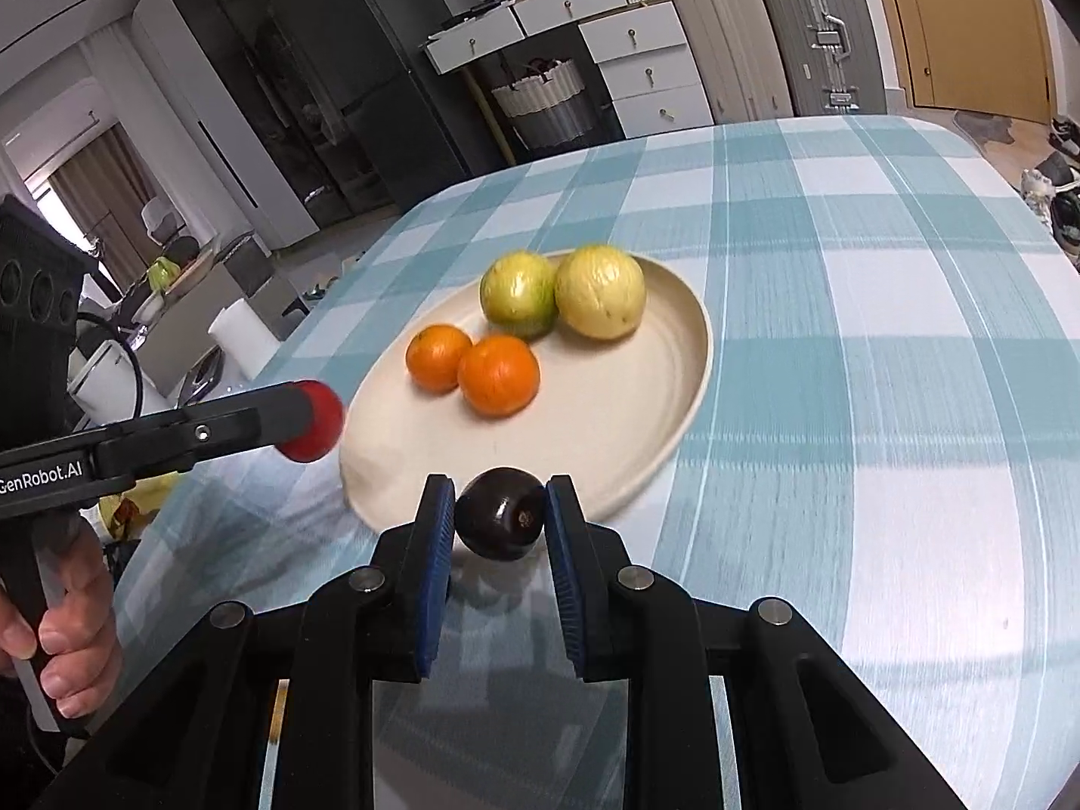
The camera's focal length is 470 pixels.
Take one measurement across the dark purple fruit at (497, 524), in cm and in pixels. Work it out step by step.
True span ≈ 2.5 cm
Opposite edges: (493, 560), (505, 467)
Span in pixels = √((505 − 493)² + (560 − 467)²) = 94 px
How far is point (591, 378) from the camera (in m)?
0.227
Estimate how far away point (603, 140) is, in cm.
164.6
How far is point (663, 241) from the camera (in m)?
0.294
